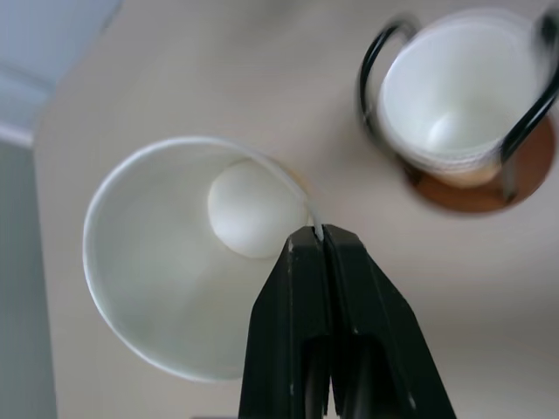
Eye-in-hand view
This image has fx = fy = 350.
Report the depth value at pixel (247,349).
0.060 m.
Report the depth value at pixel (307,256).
0.073 m.
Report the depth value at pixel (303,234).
0.085 m.
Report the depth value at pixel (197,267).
0.148 m.
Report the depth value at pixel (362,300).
0.063 m.
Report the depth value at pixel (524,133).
0.158 m.
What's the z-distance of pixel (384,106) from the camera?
0.207 m.
